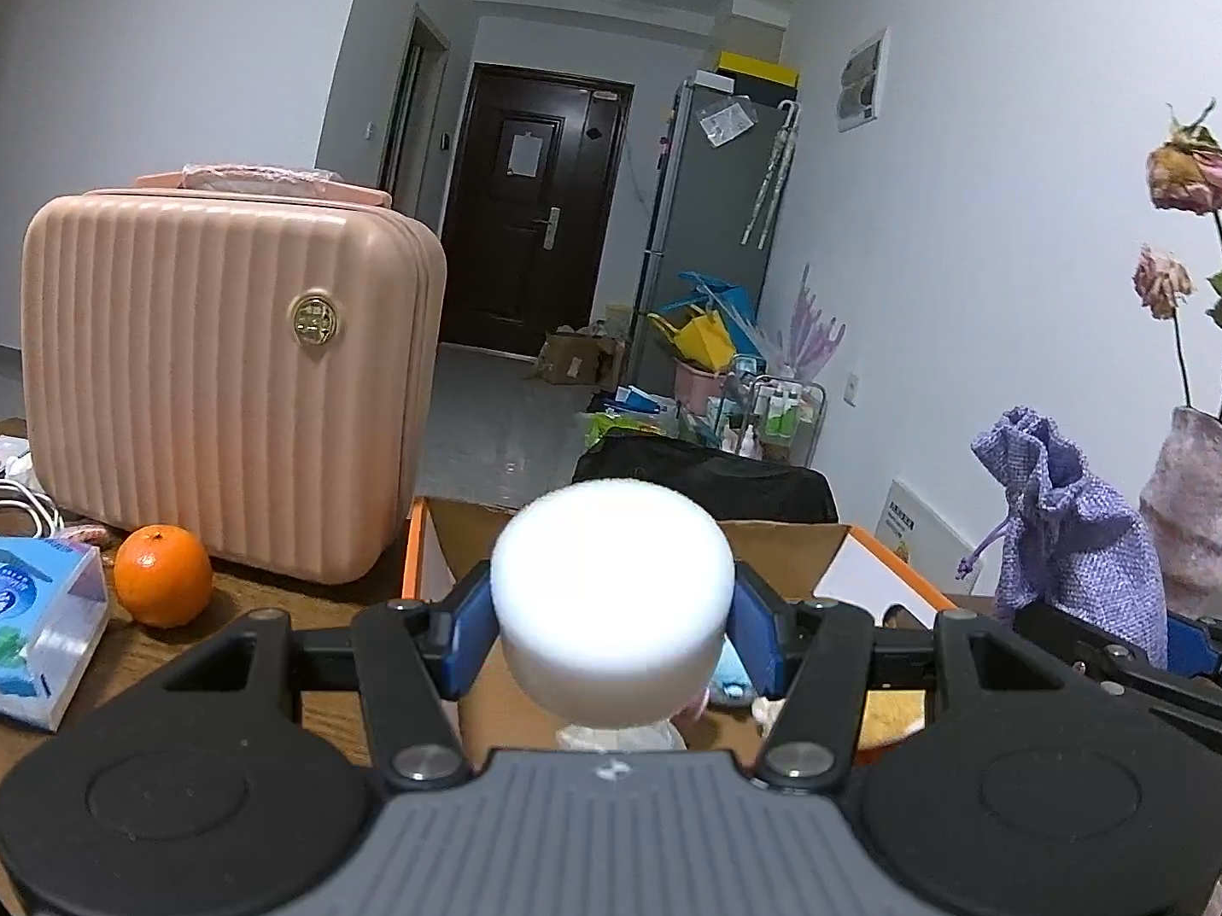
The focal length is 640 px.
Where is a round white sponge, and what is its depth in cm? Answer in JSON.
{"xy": [611, 578], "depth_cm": 12.7}
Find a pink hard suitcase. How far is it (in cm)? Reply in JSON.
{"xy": [227, 358], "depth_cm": 31.4}
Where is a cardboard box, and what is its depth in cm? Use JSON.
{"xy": [450, 535], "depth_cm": 39.6}
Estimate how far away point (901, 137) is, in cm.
160.8
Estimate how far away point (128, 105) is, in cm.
201.7
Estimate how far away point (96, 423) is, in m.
0.316
